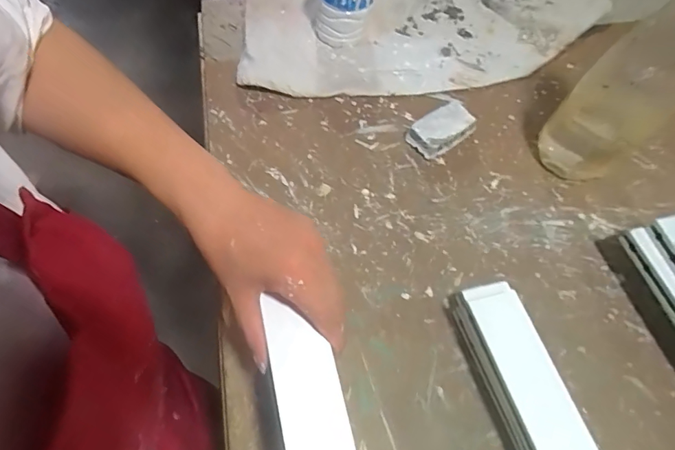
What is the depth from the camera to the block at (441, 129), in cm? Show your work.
Edge pixels: (413, 148), (468, 111)
Physical size parallel to the image plane: about 6.8 cm
Size in the image = sqrt((468 - 413)^2 + (148 - 111)^2) = 66 px
Focal length: about 460 px
Depth = focal length * physical size / size in the image = 460 * 6.8 / 66 = 47.4 cm
